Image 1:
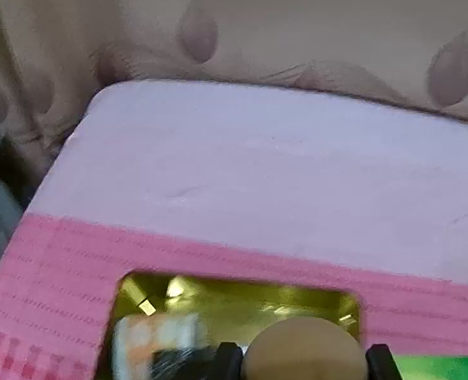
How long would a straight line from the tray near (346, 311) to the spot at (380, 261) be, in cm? 8.5 centimeters
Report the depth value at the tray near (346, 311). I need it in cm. 24.3 centimeters
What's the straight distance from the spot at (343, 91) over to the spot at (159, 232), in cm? 25.8 centimeters
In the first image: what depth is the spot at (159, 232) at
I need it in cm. 35.8 centimeters
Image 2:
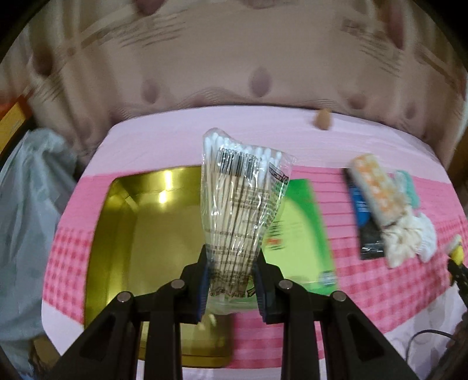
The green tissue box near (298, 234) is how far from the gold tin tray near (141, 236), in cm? 20.8 centimeters
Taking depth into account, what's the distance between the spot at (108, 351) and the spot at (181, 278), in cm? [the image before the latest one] 7.4 centimeters
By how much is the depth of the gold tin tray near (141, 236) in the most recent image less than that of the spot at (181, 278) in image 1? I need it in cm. 3.8 centimeters
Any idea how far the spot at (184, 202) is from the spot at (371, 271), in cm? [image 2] 29.6 centimeters
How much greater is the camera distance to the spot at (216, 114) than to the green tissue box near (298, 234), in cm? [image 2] 23.7 centimeters
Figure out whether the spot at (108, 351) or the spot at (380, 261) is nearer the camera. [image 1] The spot at (108, 351)
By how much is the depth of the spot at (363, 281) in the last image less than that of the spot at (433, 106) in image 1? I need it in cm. 22.0 centimeters
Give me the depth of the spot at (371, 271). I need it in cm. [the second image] 18.1 centimeters
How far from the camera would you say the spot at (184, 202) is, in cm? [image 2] 26.0 centimeters
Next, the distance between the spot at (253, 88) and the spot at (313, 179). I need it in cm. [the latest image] 26.4 centimeters
